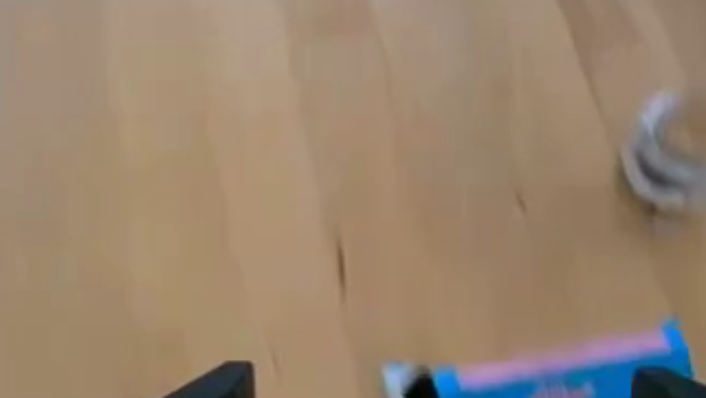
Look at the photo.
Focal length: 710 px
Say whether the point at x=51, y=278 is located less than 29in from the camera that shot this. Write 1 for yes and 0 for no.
1
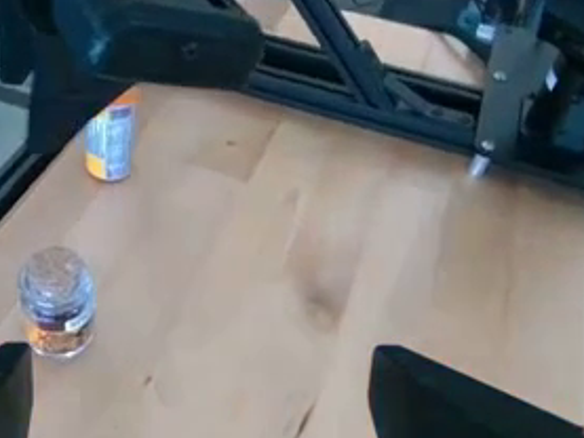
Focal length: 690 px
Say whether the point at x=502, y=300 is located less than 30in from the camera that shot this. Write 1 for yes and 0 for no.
1
